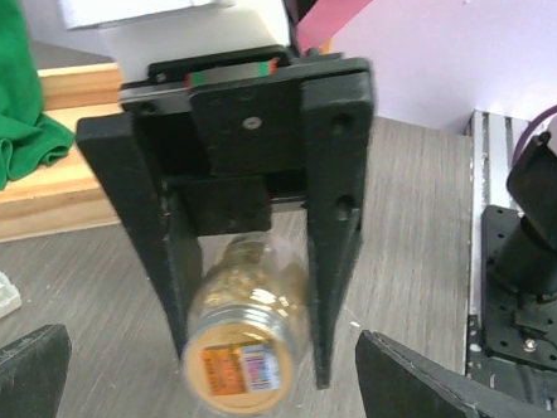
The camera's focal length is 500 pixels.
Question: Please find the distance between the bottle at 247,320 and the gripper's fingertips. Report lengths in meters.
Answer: 0.021

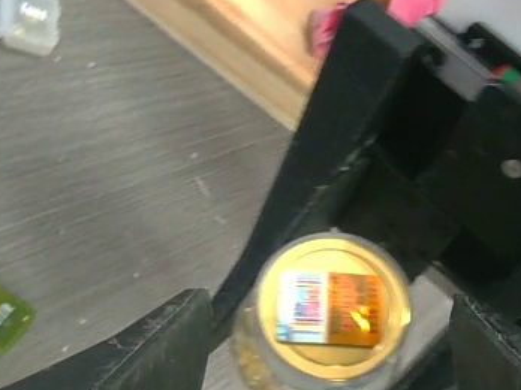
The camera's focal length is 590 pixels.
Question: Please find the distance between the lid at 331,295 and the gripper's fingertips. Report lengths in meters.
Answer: 0.003

